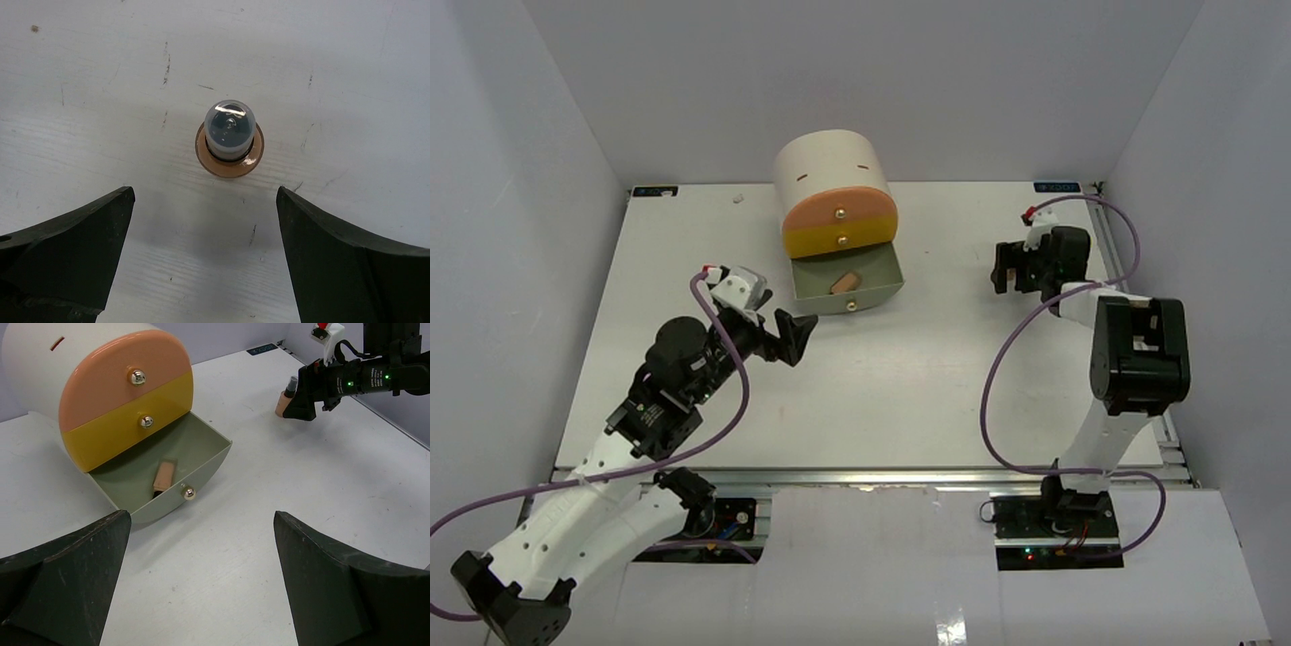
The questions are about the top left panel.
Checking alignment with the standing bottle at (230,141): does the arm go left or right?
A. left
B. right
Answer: B. right
